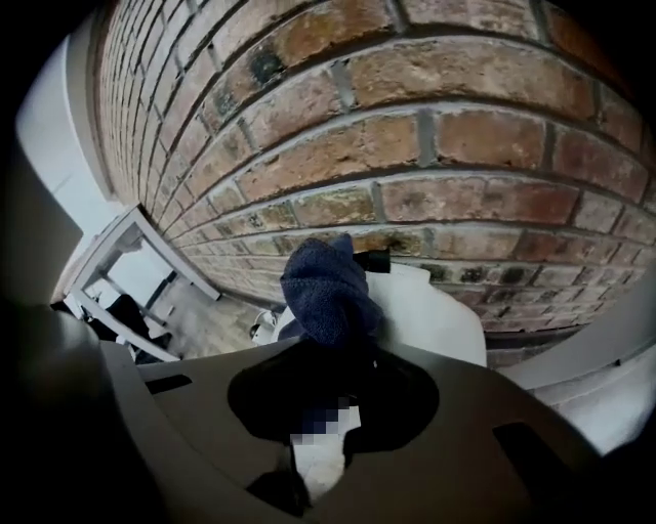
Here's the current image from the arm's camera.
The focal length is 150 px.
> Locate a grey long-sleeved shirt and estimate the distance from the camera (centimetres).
Grey long-sleeved shirt not found.
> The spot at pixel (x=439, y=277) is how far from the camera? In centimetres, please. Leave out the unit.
20.4
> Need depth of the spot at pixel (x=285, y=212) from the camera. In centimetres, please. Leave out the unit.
21.3
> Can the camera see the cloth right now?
Yes.
